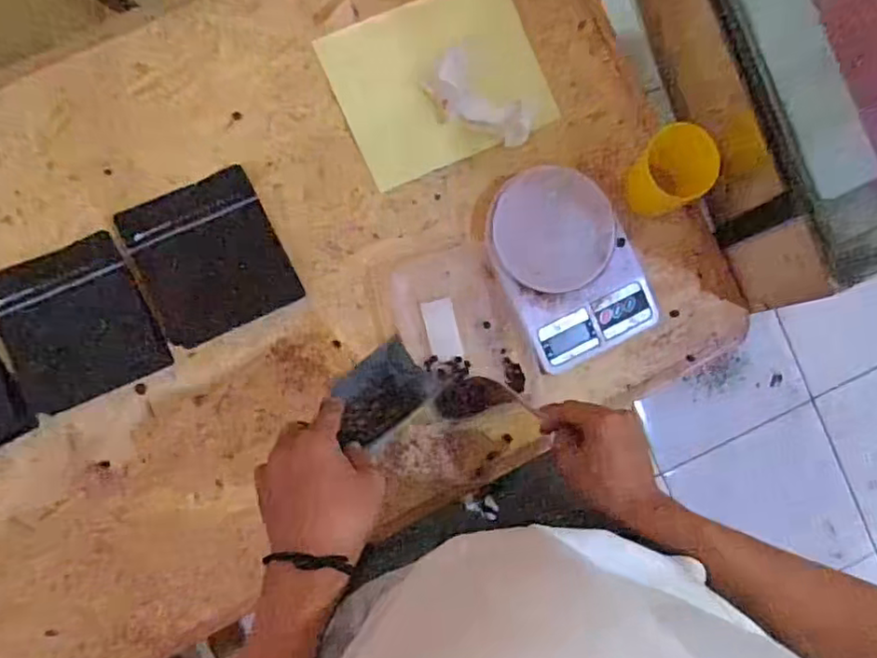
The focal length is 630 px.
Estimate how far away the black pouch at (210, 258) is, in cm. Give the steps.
Edges: (176, 189), (239, 327)
Real size ~ 15.2 cm
Size in pixels = sqrt((239 - 176)**2 + (327 - 189)**2) = 152 px
Depth = focal length * real size / size in pixels = 630 * 15.2 / 152 = 63.0 cm
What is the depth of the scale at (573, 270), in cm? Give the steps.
Edges: (521, 172), (606, 351)
Real size ~ 20.7 cm
Size in pixels = sqrt((606 - 521)**2 + (351 - 172)**2) = 198 px
Depth = focal length * real size / size in pixels = 630 * 20.7 / 198 = 65.9 cm
